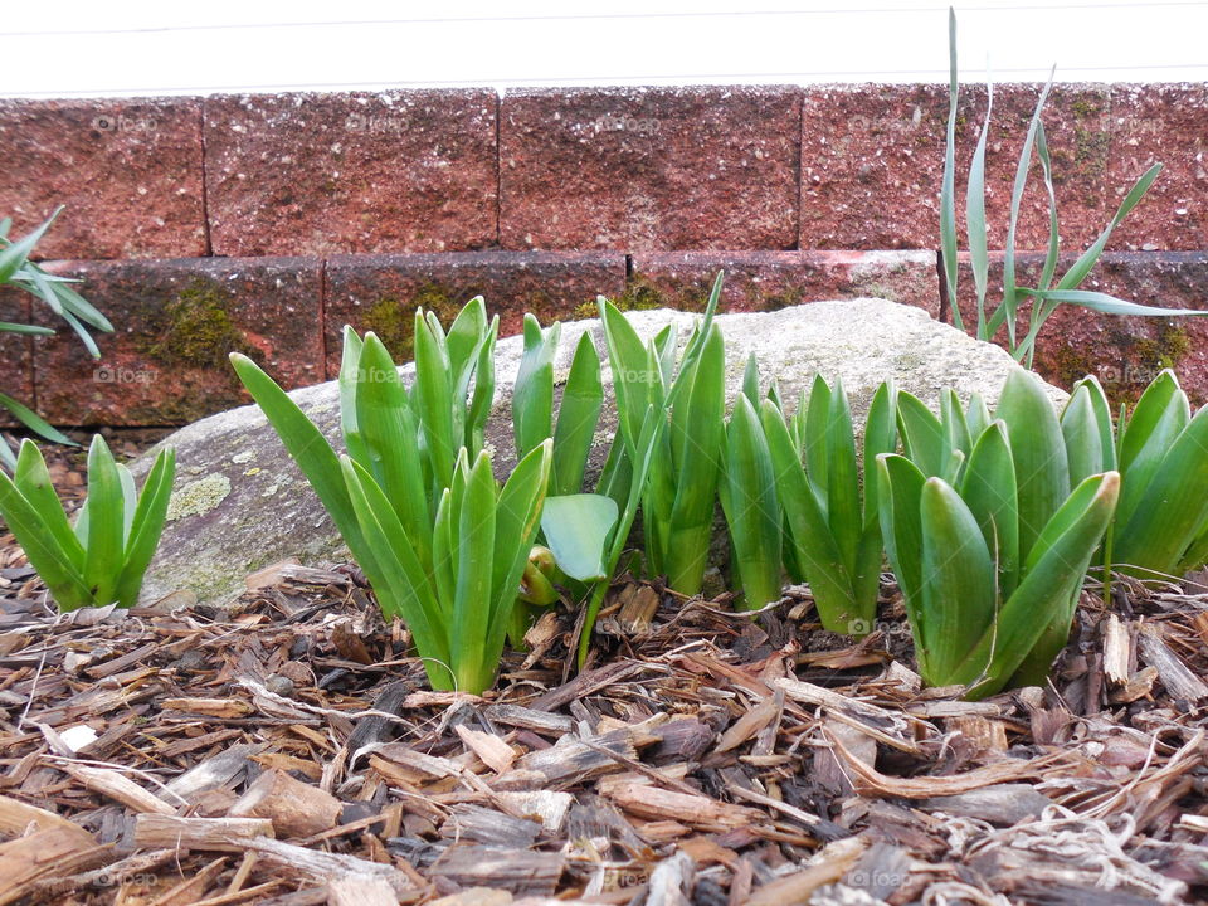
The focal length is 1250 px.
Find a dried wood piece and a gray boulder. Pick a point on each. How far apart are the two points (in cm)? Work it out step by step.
Dried wood piece: at (939, 782), depth ≈ 61.9 cm
Gray boulder: at (285, 512), depth ≈ 93.5 cm
Difference across the image ≈ 42.2 cm
Depth difference = 93.5 − 61.9 = 31.6 cm
Total distance = √(difference across the image² + depth difference²) = √(42.2² + 31.6²) = 52.7 cm
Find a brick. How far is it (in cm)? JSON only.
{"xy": [780, 278], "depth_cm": 129.1}
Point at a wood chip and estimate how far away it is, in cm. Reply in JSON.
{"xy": [200, 832], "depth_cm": 61.3}
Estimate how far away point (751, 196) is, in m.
1.344
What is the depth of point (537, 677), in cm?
73.1
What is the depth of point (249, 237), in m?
1.363
